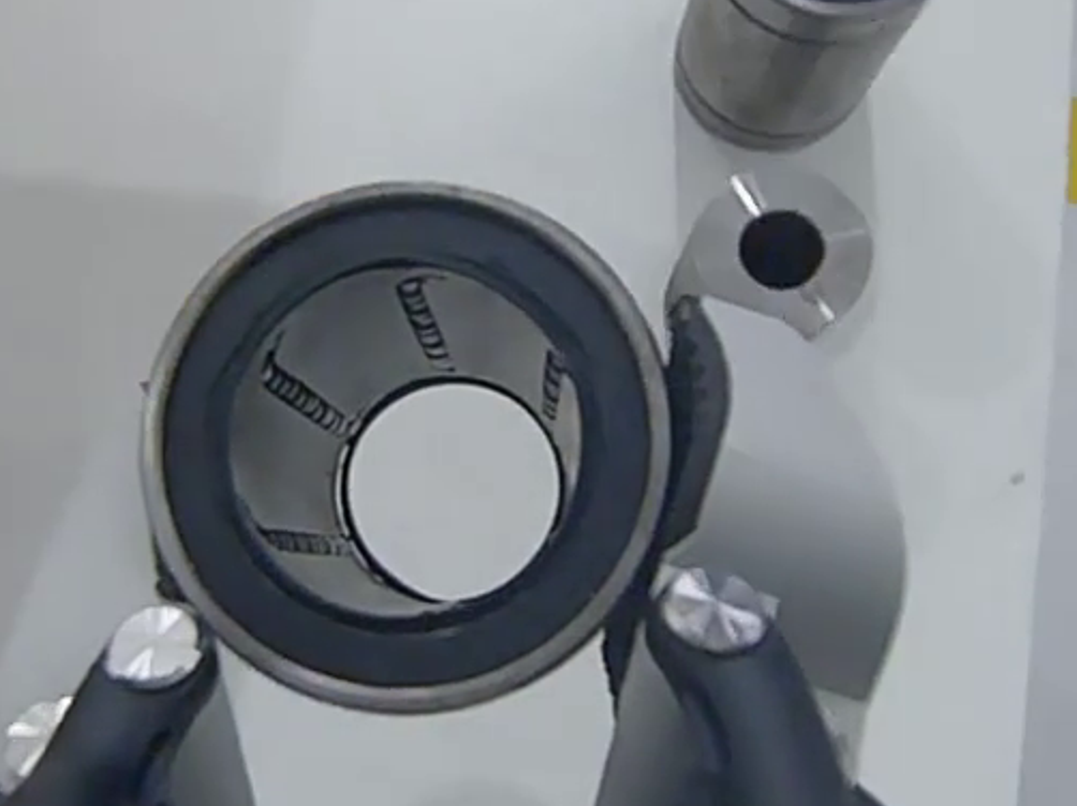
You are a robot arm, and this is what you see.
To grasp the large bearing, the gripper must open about 5 centimeters.
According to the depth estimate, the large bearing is 11 centimeters from the camera.
